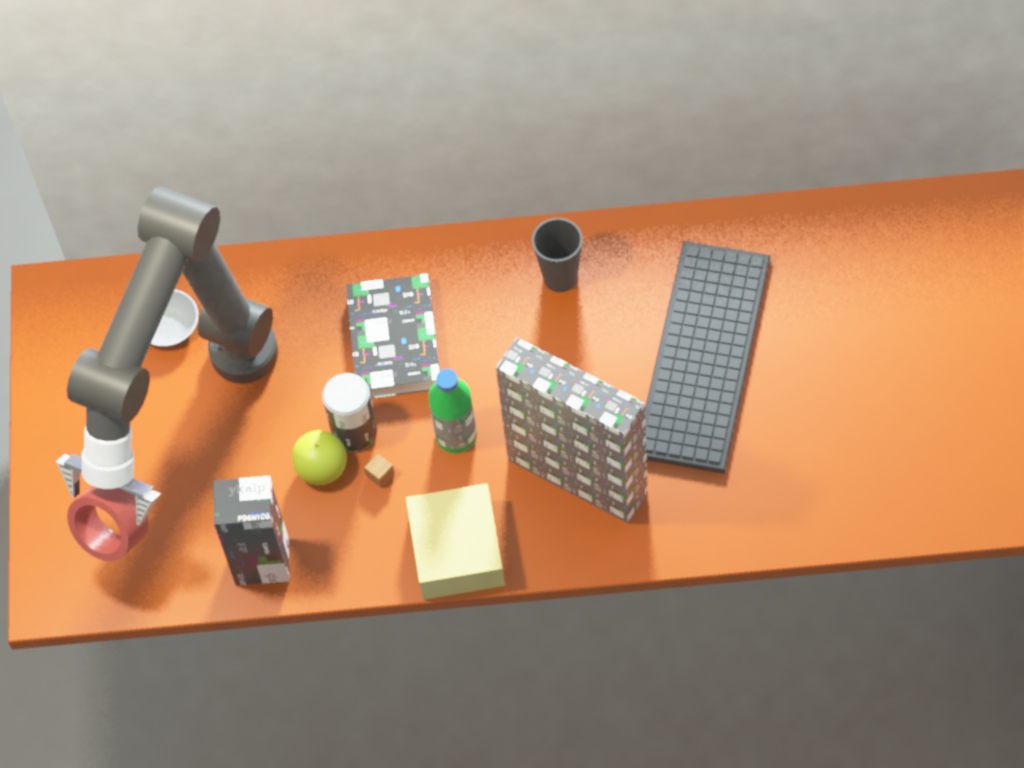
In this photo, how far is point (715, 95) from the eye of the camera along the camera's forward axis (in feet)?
14.793

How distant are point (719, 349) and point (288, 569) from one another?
692mm

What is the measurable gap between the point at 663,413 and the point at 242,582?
25.20 inches

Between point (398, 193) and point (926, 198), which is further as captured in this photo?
point (398, 193)

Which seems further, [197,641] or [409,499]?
[197,641]

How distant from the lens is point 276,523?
386.7 centimetres

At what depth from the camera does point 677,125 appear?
15.016ft

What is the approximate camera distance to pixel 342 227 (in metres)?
4.773

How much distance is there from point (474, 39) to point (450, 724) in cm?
123.2

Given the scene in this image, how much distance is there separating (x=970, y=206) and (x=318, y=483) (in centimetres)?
104.5

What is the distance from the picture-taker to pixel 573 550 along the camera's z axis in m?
3.974

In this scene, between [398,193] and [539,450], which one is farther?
[398,193]

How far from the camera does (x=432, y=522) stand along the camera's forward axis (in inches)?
155.21

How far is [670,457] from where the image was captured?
4.018 metres

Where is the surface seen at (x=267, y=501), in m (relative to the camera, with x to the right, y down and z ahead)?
(-0.327, 0.157, 3.814)

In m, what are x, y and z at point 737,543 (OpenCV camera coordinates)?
(0.313, 0.222, 3.965)

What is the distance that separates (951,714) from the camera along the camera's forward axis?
189.99 inches
